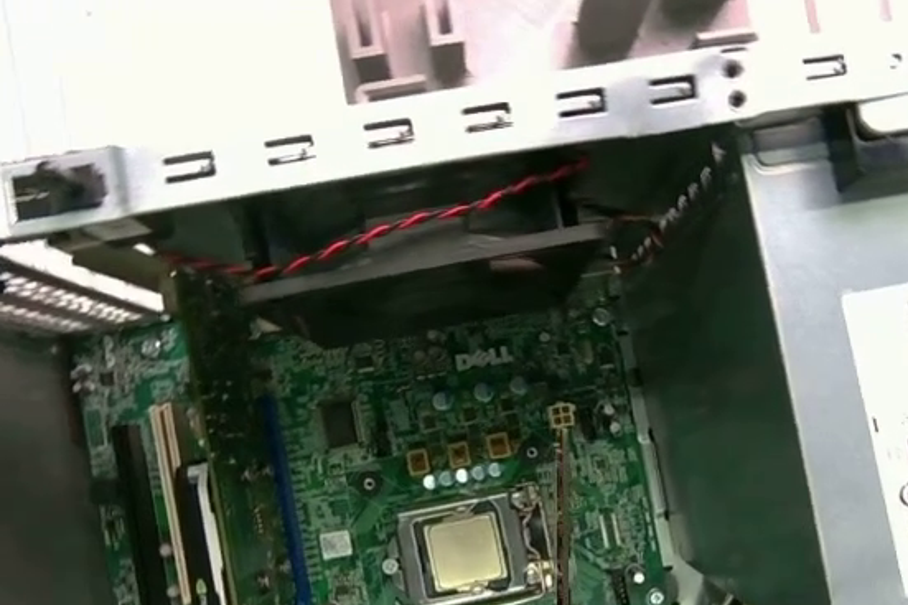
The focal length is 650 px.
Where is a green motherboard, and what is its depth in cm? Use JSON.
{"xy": [407, 449], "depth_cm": 29.7}
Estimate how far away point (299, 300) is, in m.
0.17
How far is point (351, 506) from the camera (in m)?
0.29
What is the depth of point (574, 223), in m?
0.17
